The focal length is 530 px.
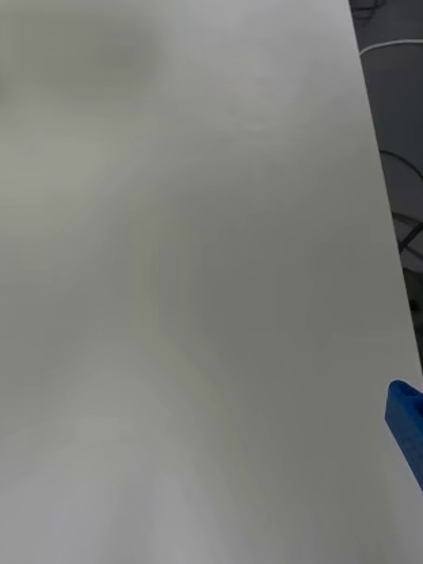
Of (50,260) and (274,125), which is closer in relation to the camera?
(50,260)

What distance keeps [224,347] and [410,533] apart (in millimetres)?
163

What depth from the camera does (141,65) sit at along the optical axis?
21.18 inches

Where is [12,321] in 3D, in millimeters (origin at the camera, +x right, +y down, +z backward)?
(-142, 28, -379)

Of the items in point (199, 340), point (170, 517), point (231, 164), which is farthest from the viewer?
point (231, 164)

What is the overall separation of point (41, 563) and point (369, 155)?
0.424m

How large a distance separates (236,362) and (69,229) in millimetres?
169

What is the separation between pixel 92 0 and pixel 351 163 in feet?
1.162

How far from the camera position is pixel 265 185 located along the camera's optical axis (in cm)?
46.9

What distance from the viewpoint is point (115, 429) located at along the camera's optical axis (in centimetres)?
35.0

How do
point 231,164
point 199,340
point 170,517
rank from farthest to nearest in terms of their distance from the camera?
point 231,164 → point 199,340 → point 170,517

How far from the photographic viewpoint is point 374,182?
48.8 cm

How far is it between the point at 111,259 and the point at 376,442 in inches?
9.02

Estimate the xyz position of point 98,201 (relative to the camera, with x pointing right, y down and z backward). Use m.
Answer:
(-0.095, -0.068, -0.439)

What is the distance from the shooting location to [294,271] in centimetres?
42.6

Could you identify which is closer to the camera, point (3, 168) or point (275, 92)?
point (3, 168)

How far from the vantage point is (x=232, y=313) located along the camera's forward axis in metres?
0.402

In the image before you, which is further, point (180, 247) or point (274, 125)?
point (274, 125)

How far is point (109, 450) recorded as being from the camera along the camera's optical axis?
0.344 meters

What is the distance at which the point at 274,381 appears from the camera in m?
0.380

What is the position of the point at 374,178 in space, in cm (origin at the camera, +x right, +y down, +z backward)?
(15.1, -9.6, -49.0)

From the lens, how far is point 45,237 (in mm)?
416

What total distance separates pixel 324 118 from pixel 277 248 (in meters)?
0.174
